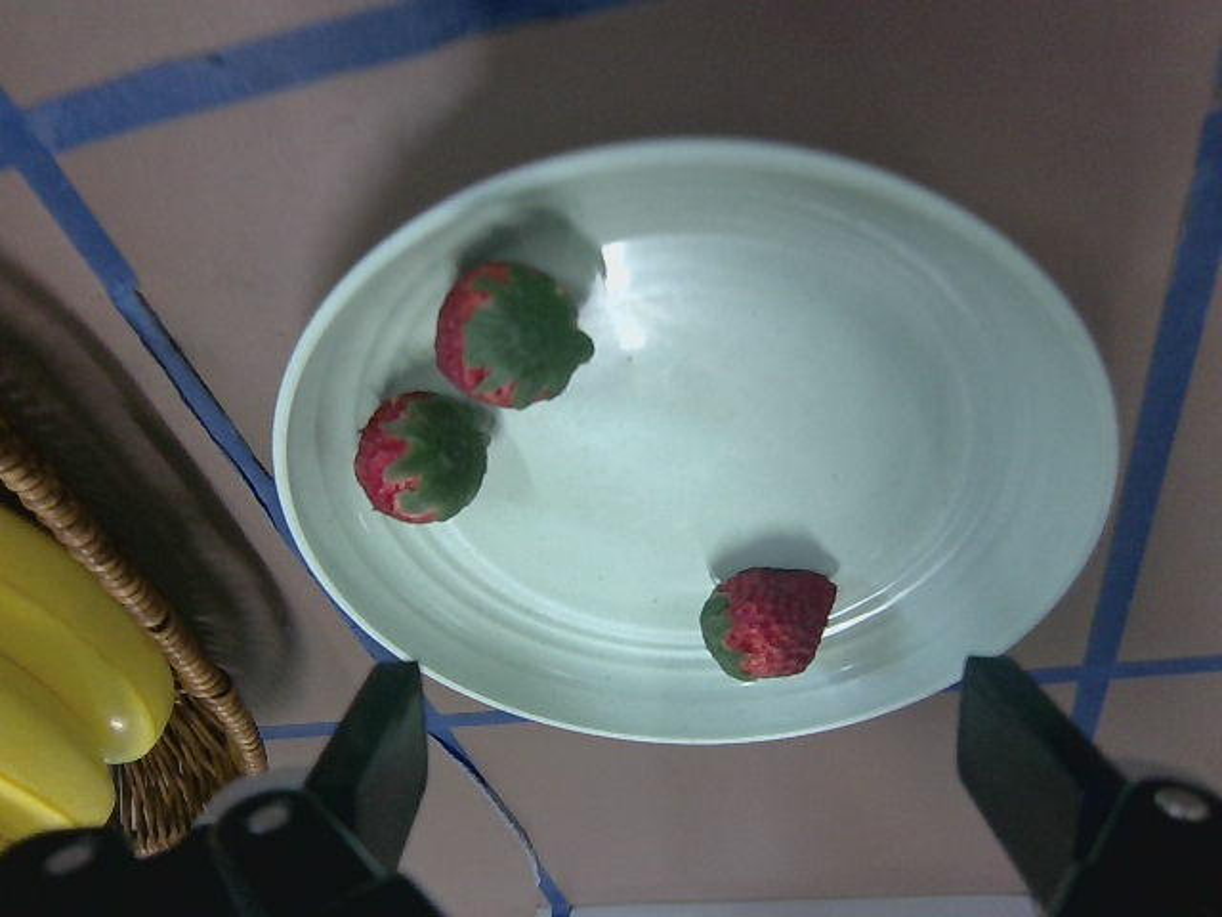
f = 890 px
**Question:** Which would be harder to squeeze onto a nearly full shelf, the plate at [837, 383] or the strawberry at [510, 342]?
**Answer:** The plate

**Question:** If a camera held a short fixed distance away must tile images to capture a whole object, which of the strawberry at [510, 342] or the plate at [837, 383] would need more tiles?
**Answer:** The plate

